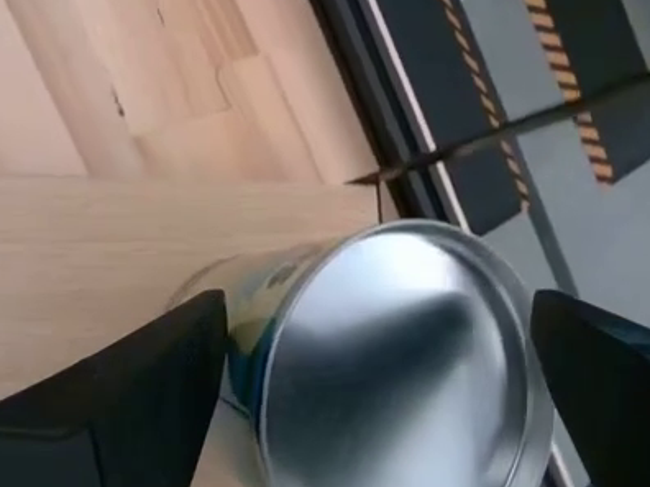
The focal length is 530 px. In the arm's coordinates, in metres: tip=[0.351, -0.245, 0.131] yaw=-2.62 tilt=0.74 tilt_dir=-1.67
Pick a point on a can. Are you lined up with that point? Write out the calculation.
Can: pixel (383, 381)
Spot straight below the gripper: (373, 310)
Gap right in the picture ≈ 0.003 m
Gap up in the picture ≈ -0.015 m
Picture right, in the arm's axes = (cos(yaw), sin(yaw)) = (cos(-2.62), sin(-2.62)) = (-0.867, -0.498)
Picture up, in the arm's axes = (-sin(yaw), cos(yaw)) = (0.498, -0.867)
Move = gap right × picture right + gap up × picture up = 0.003 × (-0.867, -0.498) + (-0.015) × (0.498, -0.867) = (-0.010, 0.012) m
New position = tip + move = (0.351, -0.245) + (-0.010, 0.012) = (0.341, -0.233) m
Length of the move = √((-0.010)² + 0.012²) = 0.016 m
Lined up (within 0.02 m)? 0.016 < 0.02, so yes
